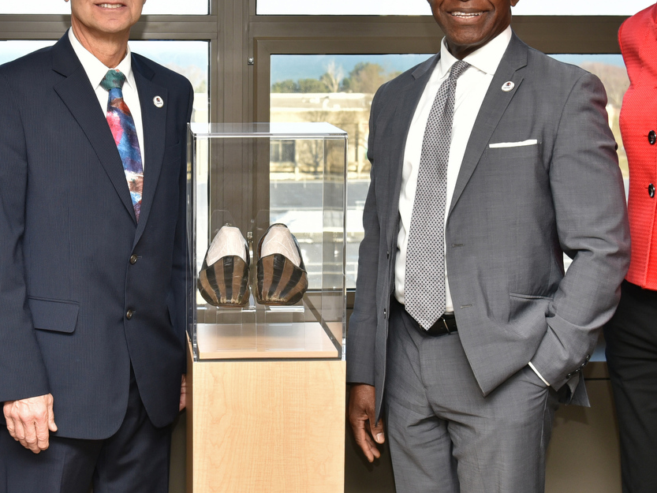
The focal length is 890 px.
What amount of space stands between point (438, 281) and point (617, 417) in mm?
634

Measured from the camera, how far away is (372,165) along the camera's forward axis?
239 cm

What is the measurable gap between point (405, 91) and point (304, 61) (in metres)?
0.67

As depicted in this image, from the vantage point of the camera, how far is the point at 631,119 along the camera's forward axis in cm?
231

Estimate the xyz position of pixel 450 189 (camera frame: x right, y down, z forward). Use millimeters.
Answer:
(277, -136, 2154)

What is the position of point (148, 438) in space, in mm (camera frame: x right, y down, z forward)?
(-447, 477, 2227)

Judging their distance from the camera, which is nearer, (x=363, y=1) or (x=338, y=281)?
(x=338, y=281)

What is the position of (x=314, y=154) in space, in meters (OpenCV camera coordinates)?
(-0.03, -0.21, 2.08)

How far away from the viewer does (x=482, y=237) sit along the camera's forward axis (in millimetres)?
2133

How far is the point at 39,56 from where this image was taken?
2027 millimetres

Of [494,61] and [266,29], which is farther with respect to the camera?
[266,29]

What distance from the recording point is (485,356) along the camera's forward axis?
2124 mm

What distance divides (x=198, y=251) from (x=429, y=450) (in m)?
0.75

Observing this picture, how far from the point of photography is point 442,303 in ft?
7.14

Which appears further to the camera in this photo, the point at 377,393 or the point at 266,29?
the point at 266,29

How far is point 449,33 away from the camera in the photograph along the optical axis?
7.19 ft

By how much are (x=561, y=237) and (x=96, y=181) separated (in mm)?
1072

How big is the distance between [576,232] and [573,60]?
1.13 meters

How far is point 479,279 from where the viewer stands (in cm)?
213

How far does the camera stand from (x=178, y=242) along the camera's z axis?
88.0 inches

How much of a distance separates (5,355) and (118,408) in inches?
11.7
